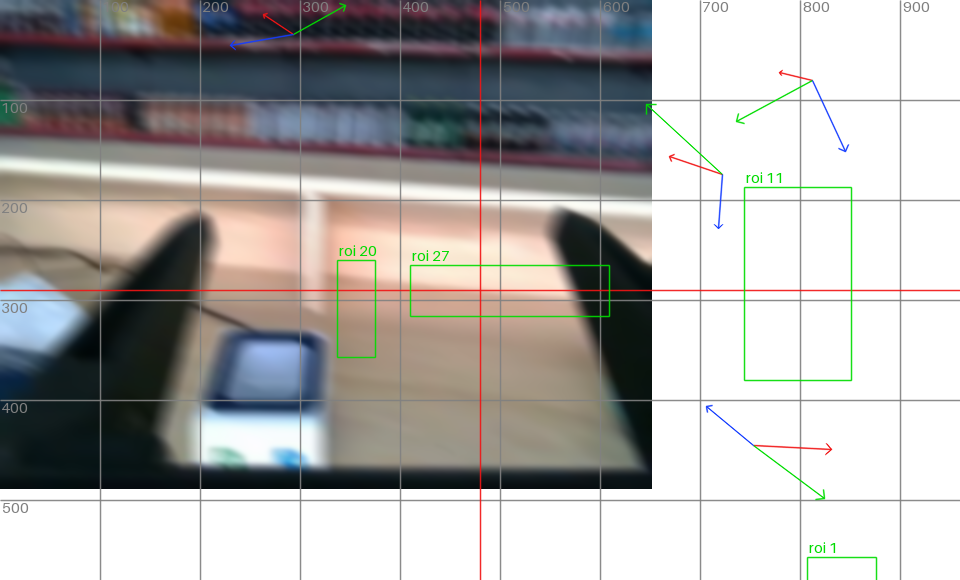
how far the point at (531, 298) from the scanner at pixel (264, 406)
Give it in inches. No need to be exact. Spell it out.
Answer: seventeen inches
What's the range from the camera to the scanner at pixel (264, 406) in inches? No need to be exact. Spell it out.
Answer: eleven inches
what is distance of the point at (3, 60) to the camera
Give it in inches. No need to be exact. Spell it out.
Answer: ninety-three inches
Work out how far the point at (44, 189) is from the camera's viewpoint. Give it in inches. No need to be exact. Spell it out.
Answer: twenty-eight inches
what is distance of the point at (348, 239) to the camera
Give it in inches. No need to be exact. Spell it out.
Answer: twenty-five inches
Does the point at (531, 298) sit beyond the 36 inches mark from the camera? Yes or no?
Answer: no
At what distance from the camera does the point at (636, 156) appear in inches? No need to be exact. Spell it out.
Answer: sixty-six inches
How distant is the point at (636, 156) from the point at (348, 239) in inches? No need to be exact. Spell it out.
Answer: sixty-three inches
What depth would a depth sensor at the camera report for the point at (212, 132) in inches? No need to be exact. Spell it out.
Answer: eighty-five inches
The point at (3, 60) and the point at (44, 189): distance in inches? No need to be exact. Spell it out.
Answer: eighty-seven inches
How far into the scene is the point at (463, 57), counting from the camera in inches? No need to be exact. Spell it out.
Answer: seventy-five inches
